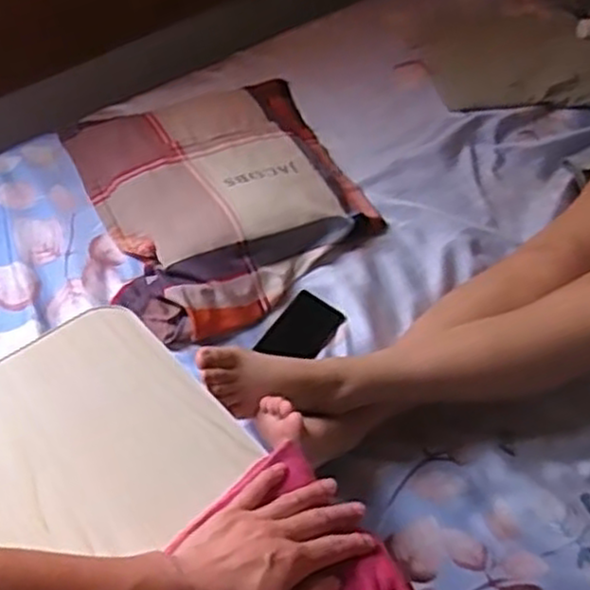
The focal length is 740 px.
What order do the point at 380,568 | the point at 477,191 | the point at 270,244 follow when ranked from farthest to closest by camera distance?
the point at 477,191 > the point at 270,244 > the point at 380,568

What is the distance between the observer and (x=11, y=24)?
1.632 metres

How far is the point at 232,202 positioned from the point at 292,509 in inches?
22.46

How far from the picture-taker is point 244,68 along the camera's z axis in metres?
1.370

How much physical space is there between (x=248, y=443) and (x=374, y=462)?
0.322m

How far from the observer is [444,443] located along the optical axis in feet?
3.255

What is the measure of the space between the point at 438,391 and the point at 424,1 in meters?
0.909

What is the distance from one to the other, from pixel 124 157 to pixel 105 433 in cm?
61.2

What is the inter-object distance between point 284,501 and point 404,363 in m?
0.349

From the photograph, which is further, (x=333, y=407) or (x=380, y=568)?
(x=333, y=407)

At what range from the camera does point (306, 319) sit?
106.5cm

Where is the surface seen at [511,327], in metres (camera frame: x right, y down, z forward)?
(0.269, 0.039, 0.978)

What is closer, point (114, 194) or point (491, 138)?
point (114, 194)

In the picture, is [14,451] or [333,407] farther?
[333,407]

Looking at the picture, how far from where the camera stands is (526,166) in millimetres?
1292

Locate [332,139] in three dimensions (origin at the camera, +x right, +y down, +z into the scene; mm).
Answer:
(64, -272, 1303)

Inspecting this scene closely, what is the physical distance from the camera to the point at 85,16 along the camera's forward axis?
1727 millimetres

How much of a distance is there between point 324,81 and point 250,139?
10.66 inches

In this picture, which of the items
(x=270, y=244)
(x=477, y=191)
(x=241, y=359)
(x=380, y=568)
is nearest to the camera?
(x=380, y=568)

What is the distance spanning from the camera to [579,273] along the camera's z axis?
1049 mm

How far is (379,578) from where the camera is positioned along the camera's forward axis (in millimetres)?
613

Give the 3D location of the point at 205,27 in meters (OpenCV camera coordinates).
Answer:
(-0.201, -0.604, 1.640)

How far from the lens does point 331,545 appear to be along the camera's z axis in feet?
1.971
